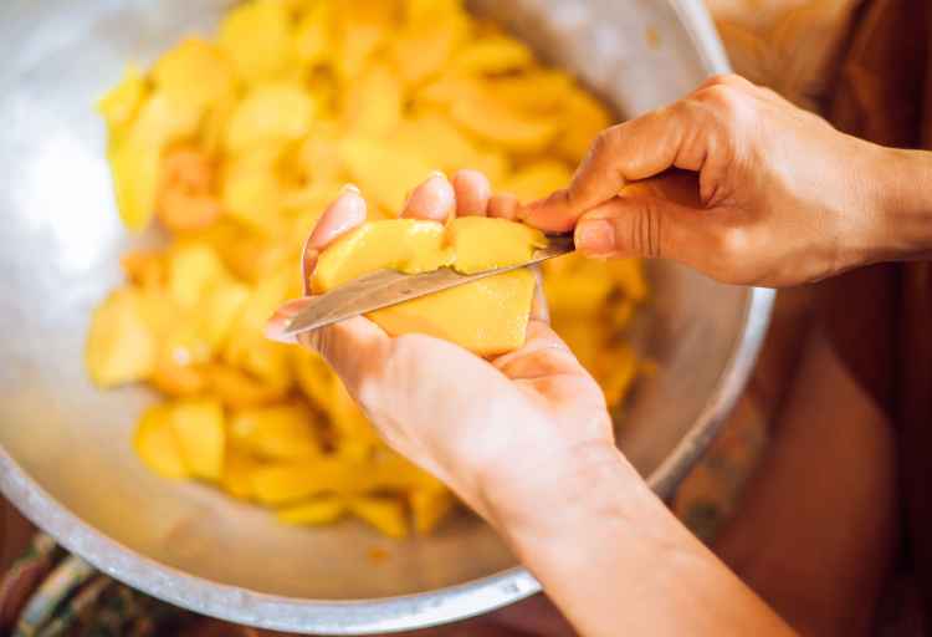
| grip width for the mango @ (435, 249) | 4.4 centimetres. |
